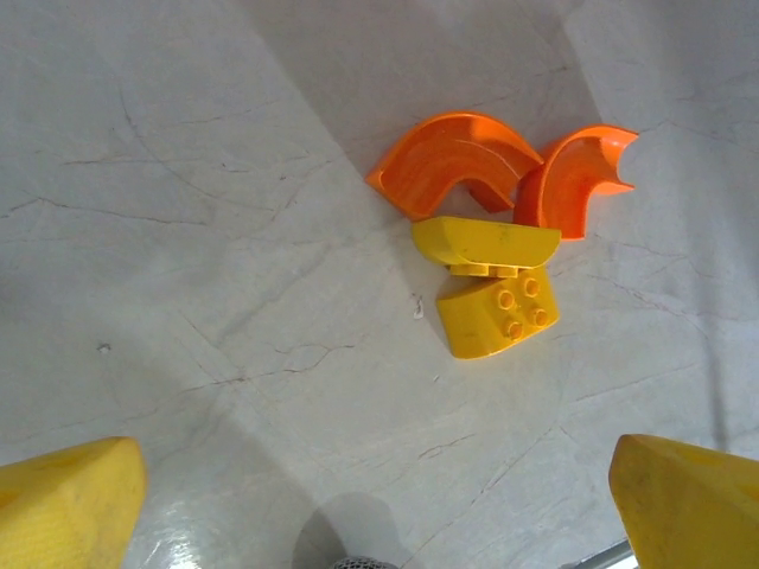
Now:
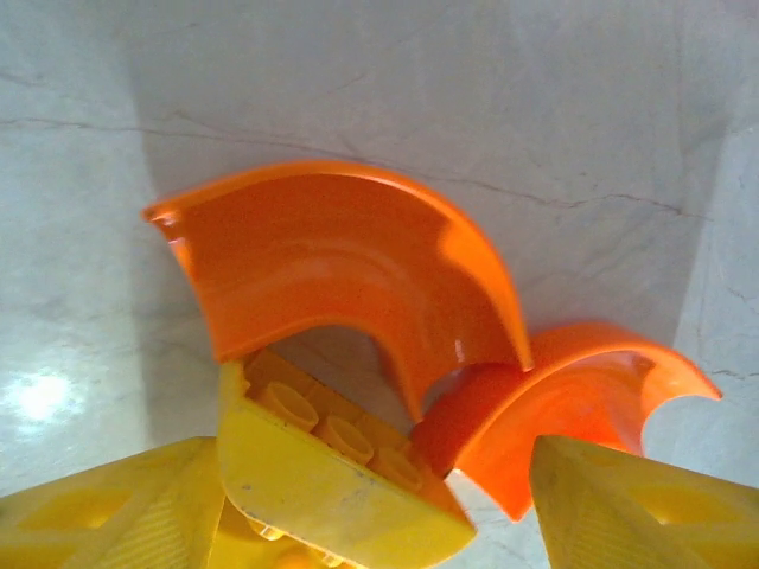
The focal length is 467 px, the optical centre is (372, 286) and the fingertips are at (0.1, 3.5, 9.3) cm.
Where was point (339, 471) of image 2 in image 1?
[495, 227]
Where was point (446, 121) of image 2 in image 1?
[446, 88]
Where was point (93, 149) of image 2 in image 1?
[334, 169]
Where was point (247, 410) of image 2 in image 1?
[449, 219]
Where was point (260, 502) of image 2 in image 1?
[473, 254]
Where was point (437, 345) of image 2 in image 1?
[503, 175]
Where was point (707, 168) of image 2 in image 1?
[564, 43]
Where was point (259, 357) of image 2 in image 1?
[435, 213]
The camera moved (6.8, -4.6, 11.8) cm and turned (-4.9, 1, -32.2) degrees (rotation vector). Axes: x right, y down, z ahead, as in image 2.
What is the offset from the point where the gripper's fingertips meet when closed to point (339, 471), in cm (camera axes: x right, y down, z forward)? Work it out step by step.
Same point in image 1: (495, 227)
Lens distortion: small
Without the rotation = (495, 227) rotated by (4.9, -1, 32.2) degrees = (511, 262)
Parallax in y = 262 - 471 = -209 px
Pixels from centre = 262 - 286 = -24 px
Depth = (focal length * move down - pixels from centre * move ahead) / parallax = (467 * (-4.6) - (-24) * 11.8) / (-209) = (-2148.2 - (-283.2)) / (-209) = -1865 / (-209) = 8.9 cm
Right of the camera = (x - centre x) * depth / focal length = (339 - 372) * 8.9 / 467 = -0.6 cm
Down from the camera = (y - centre y) * depth / focal length = (471 - 286) * 8.9 / 467 = 3.5 cm
Offset = (right, down, depth) - fingertips = (-0.6, 3.5, 8.9) - (0.1, 3.5, 9.3) = (-0.7, 0.0, -0.4) cm
Between the fingers? yes
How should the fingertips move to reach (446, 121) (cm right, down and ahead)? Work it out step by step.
Same point in image 1: (446, 88)
Lens distortion: small
Without the rotation = (446, 88) rotated by (4.9, -1, 32.2) degrees = (549, 113)
Parallax in x = 549 - 446 = 103 px
Pixels from centre = 549 - 372 = 177 px
Depth = (focal length * move right - pixels from centre * move ahead) / parallax = (467 * 6.8 - 177 * 11.8) / 103 = (3175.6 - 2088.6) / 103 = 1087 / 103 = 10.6 cm
Right of the camera = (x - centre x) * depth / focal length = (446 - 372) * 10.6 / 467 = 1.7 cm
Down from the camera = (y - centre y) * depth / focal length = (121 - 286) * 10.6 / 467 = -3.7 cm
Offset = (right, down, depth) - fingertips = (1.7, -3.7, 10.6) - (0.1, 3.5, 9.3) = (1.6, -7.2, 1.3) cm
Between the fingers? no
